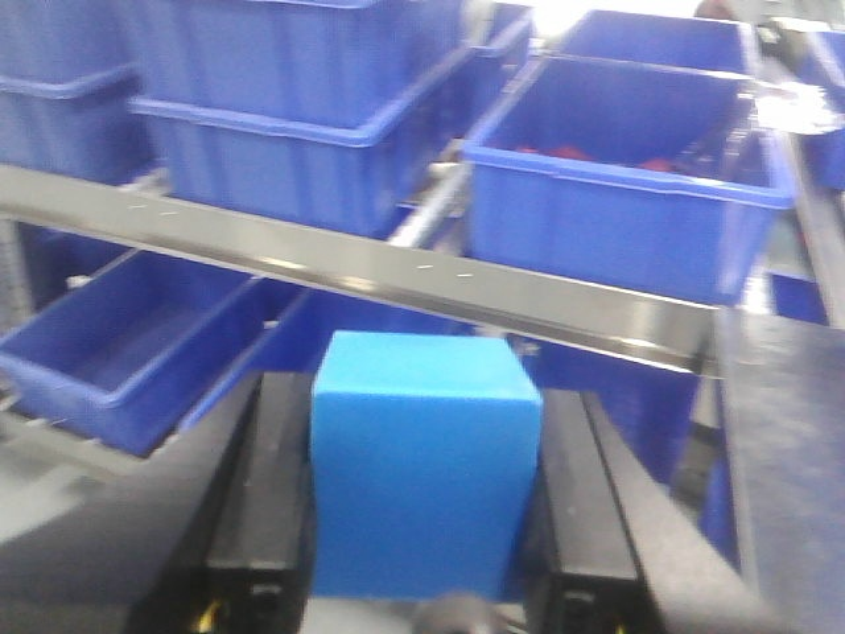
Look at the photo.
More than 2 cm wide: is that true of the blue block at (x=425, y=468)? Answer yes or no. Yes
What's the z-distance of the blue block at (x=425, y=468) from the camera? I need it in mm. 99 mm
